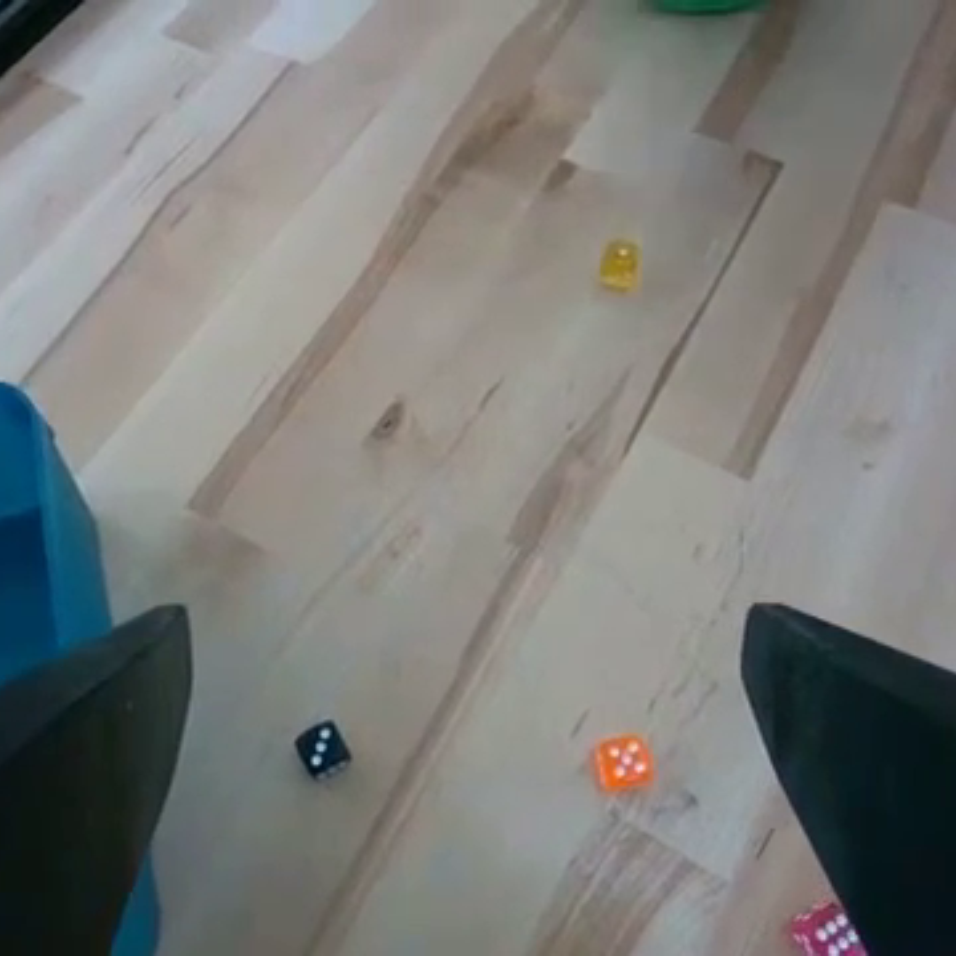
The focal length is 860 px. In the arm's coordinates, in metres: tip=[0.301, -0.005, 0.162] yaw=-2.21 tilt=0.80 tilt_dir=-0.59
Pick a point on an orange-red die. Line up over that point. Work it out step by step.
Orange-red die: at (620, 755)
Going straight down, the gripper lands at: (456, 794)
Offset right in the picture ≈ 0.052 m
Offset up in the picture ≈ 0.011 m
Picture right, in the arm's axes = (cos(yaw), sin(yaw)) = (cos(-2.21), sin(-2.21)) = (-0.597, -0.803)
Picture up, in the arm's axes = (-sin(yaw), cos(yaw)) = (0.803, -0.597)
Move = offset right × picture right + offset up × picture up = 0.052 × (-0.597, -0.803) + 0.011 × (0.803, -0.597) = (-0.022, -0.048) m
New position = tip + move = (0.301, -0.005) + (-0.022, -0.048) = (0.279, -0.053) m
Distance to move = √((-0.022)² + (-0.048)²) = 0.053 m
Lined up before moving (within 0.02 m)? 0.053 ≥ 0.02, so no
